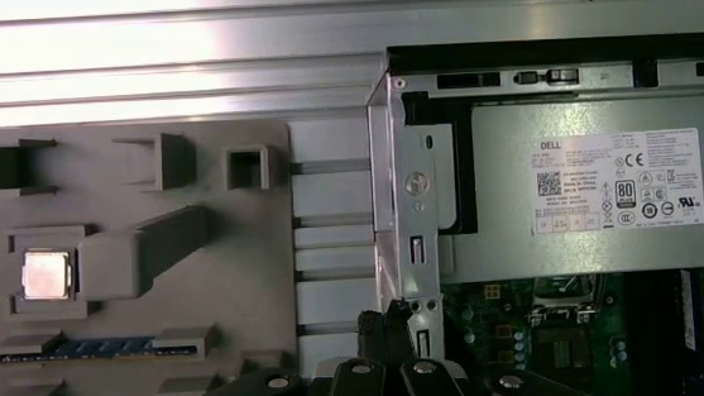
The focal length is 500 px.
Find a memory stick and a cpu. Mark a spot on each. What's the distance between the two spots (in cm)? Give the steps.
Memory stick: pixel (108, 347), depth: about 34.7 cm
Cpu: pixel (46, 273), depth: about 35.0 cm
Offset in the image plane: about 6.8 cm
Depth offset = 35.0 - 34.7 = 0.3 cm
Distance = sqrt(offset in the image plane^2 + depth offset^2) = sqrt(6.8^2 + 0.3^2) = 6.8 cm
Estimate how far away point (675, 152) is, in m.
0.220
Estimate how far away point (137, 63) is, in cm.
37.7
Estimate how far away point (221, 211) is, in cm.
36.8
